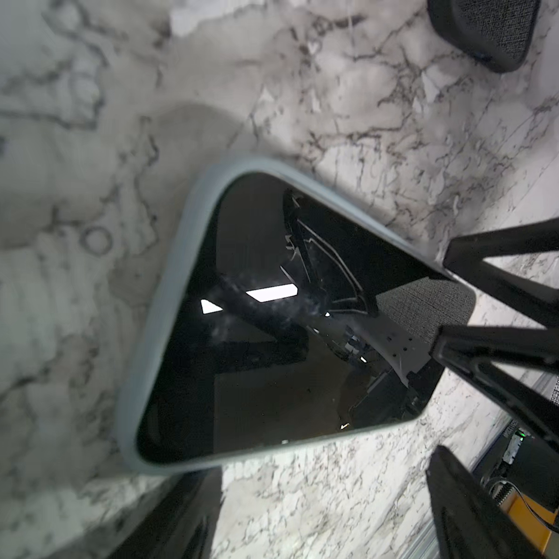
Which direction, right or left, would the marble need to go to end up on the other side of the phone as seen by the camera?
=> right
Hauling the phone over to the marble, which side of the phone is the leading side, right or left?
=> left
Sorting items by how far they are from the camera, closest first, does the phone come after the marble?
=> yes
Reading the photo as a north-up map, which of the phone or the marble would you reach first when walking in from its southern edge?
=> the phone
